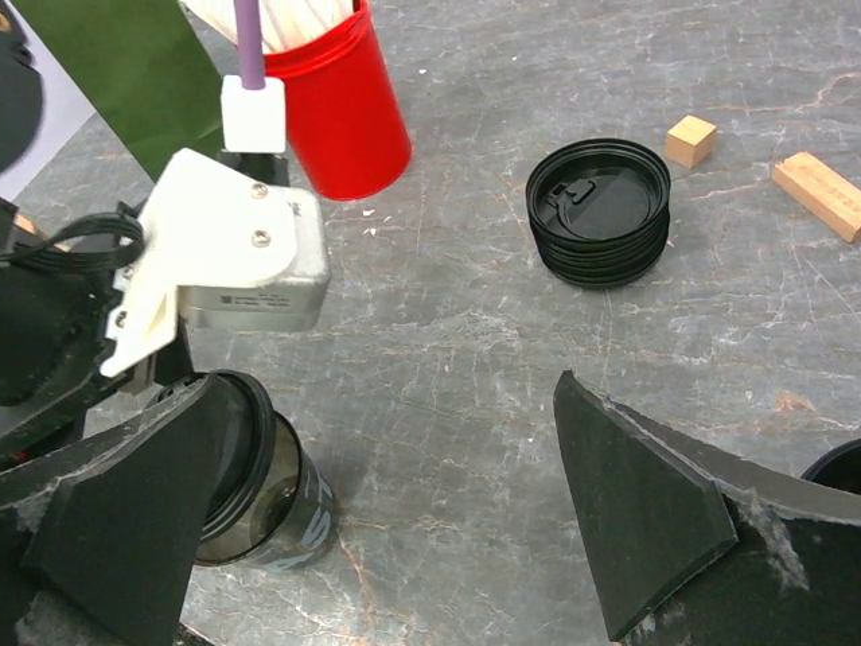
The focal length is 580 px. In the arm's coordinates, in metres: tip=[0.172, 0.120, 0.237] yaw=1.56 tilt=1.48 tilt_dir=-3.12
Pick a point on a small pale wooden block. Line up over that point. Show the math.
Small pale wooden block: pixel (844, 207)
Going straight down, the gripper lands at: (508, 570)
Error right in the image: about 0.246 m
Error up in the image: about 0.211 m
Image right, in the arm's axes = (cos(yaw), sin(yaw)) = (cos(1.56), sin(1.56)) = (0.011, 1.000)
Image up, in the arm's axes = (-sin(yaw), cos(yaw)) = (-1.000, 0.011)
Move = error right * image right + error up * image up = 0.246 * (0.011, 1.000) + 0.211 * (-1.000, 0.011) = (-0.208, 0.248) m
New position = tip + move = (0.172, 0.120) + (-0.208, 0.248) = (-0.036, 0.368) m
Distance to move = sqrt((-0.208)^2 + 0.248^2) = 0.324 m
Lined up already (within 0.02 m)? 0.324 >= 0.02, so no
